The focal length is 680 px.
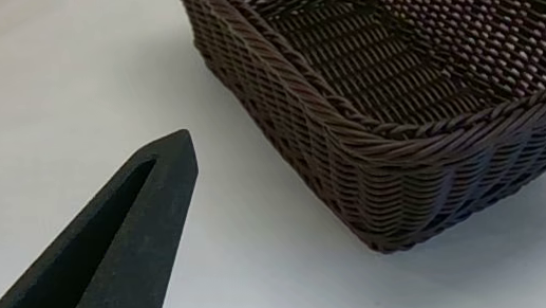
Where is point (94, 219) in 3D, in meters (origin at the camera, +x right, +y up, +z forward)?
(-0.024, -0.009, 0.099)

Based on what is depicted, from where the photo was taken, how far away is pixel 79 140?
0.438 metres

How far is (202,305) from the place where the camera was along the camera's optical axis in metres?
0.330

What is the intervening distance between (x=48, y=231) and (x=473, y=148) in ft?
0.738

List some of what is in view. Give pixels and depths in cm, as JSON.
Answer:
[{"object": "dark basket", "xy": [392, 36], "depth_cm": 49.5}]

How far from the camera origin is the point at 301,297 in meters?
0.328

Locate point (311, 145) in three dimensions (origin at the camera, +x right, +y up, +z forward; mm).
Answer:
(20, 4, 346)

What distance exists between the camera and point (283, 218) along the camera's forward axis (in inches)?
14.63

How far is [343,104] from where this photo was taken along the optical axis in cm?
30.0

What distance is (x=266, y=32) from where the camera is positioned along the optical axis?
342 millimetres

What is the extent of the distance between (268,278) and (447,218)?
0.095m

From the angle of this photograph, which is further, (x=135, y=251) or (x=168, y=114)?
(x=168, y=114)

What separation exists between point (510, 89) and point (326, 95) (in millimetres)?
168

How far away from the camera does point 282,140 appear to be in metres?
0.391

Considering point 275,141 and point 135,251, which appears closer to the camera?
point 135,251

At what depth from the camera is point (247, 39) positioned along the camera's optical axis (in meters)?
0.345

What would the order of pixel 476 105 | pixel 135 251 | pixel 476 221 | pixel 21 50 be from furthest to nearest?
pixel 21 50, pixel 476 105, pixel 476 221, pixel 135 251

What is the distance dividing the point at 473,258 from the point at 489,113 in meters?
0.087
